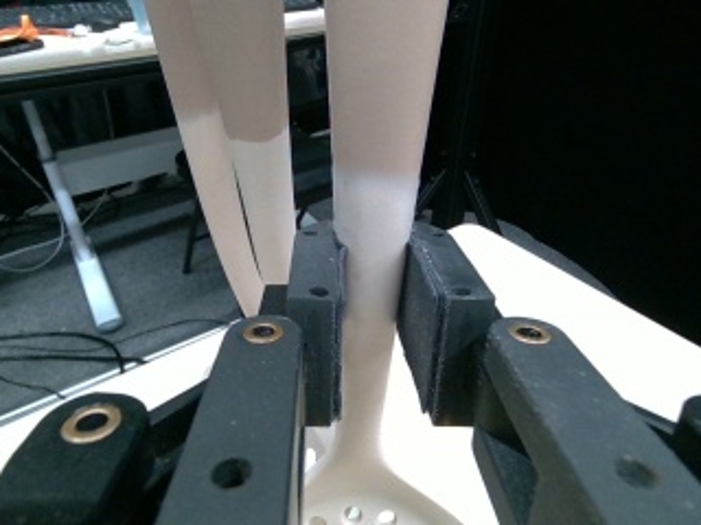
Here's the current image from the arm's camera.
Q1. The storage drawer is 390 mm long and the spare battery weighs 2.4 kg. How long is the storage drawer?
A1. The storage drawer is 390 mm long.

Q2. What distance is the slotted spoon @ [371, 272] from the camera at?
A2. About 100 mm.

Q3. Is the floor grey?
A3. Yes, the floor is grey.

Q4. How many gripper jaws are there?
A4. Two jaws.

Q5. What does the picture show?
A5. A black gripper holds a pale utensil with holes in its head by the handle, with more pale handles beside it and a desk in the background.

